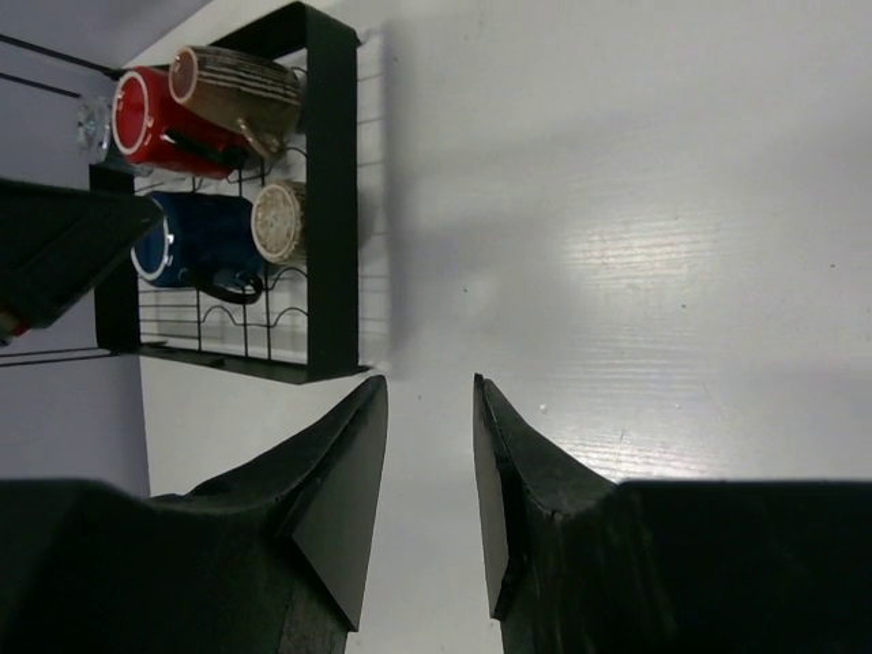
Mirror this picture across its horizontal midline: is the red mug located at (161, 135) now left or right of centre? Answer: Left
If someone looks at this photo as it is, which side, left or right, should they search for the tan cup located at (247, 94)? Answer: Left
